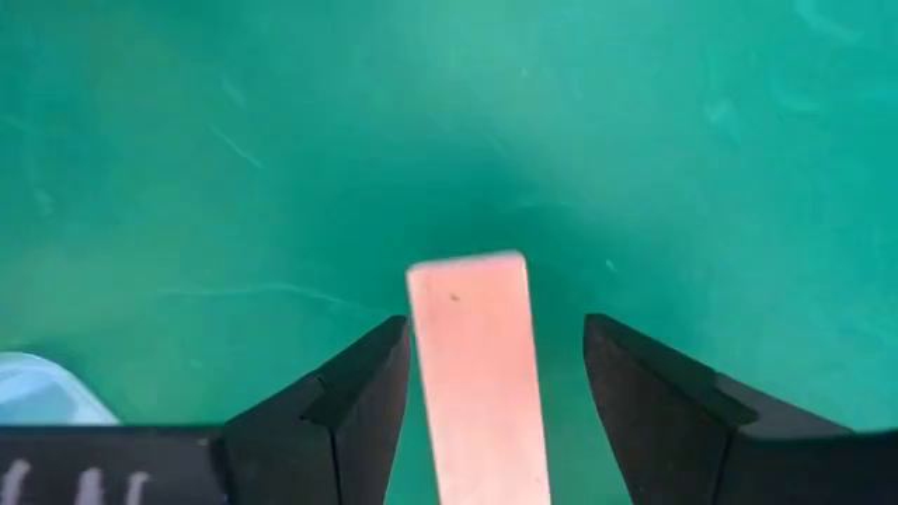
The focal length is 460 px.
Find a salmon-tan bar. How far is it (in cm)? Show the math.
Pixel: (477, 379)
Edge pixels: (424, 389), (538, 377)
Size in pixels = sqrt((538 - 424)**2 + (389 - 377)**2) = 115 px
True size ~ 2.7 cm
Distance from the camera = focal length * true size / size in pixels = 460 * 2.7 / 115 = 10.8 cm
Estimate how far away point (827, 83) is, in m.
0.108
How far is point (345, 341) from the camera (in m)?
0.126
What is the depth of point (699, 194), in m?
0.113
